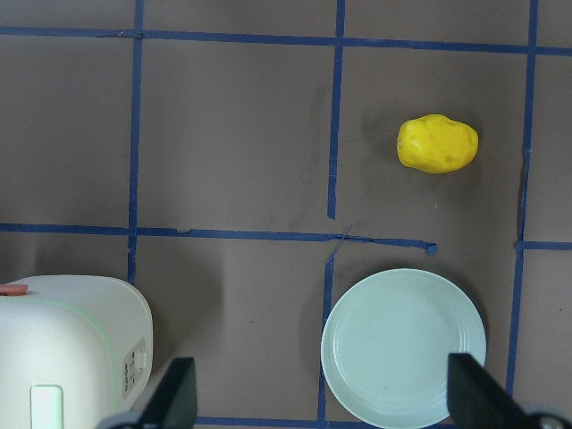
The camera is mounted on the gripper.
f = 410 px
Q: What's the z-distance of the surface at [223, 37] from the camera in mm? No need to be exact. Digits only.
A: 495
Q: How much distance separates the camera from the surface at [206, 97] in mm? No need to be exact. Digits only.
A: 499
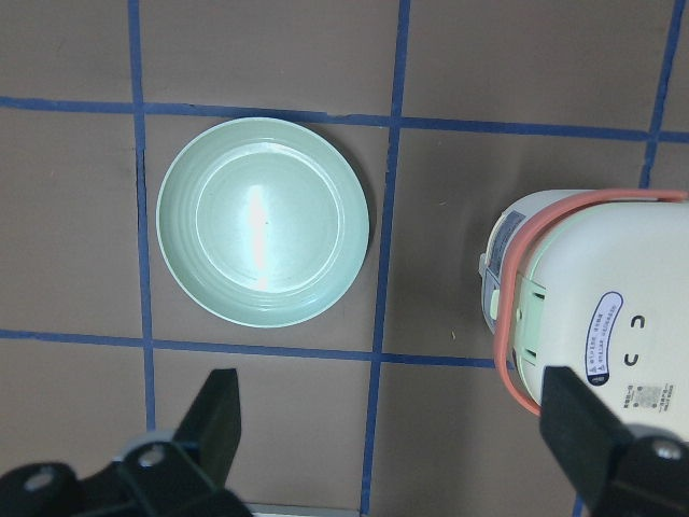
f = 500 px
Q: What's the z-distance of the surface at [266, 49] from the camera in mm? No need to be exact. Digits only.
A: 463
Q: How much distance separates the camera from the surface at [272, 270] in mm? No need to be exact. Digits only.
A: 496
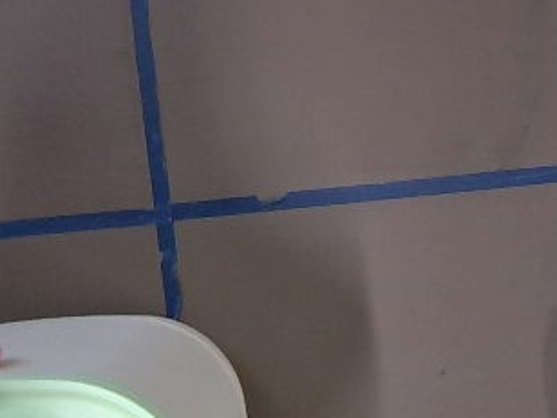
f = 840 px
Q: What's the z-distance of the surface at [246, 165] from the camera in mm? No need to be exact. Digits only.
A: 477
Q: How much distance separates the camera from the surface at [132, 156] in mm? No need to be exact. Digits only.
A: 487
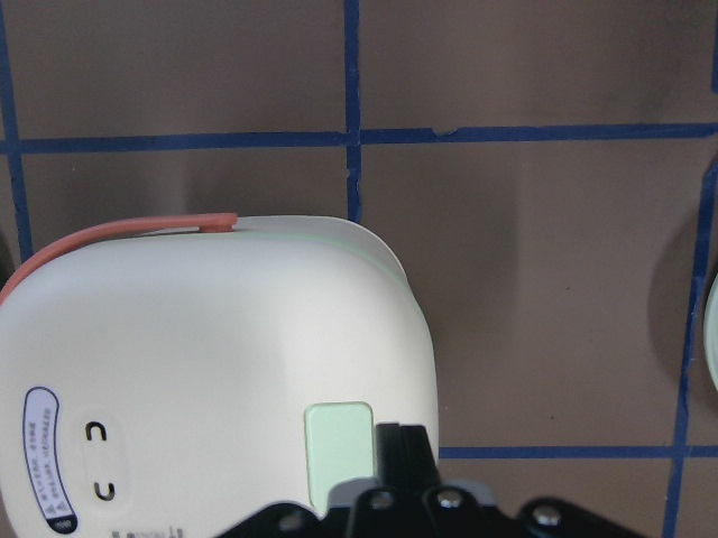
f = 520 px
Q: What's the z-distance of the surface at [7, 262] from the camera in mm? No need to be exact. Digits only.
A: 380
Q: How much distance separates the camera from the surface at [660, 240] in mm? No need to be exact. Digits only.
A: 359
